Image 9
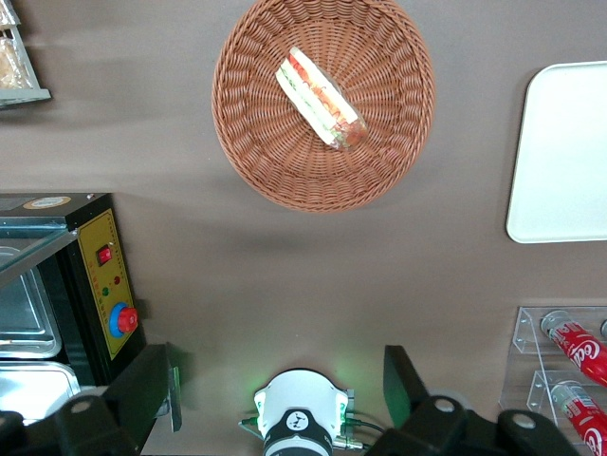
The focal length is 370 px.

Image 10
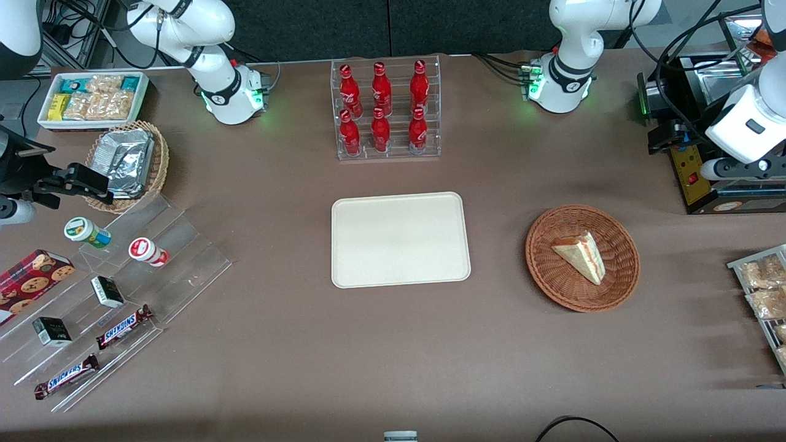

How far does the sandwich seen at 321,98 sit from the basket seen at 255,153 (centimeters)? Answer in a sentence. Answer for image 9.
It's about 14.7 cm.

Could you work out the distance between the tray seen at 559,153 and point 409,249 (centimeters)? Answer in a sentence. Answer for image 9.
That's roughly 26.2 cm.

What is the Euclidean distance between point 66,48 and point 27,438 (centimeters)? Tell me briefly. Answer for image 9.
59.4 cm or so.

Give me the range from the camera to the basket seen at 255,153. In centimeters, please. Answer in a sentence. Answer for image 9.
It's roughly 54.4 cm from the lens.

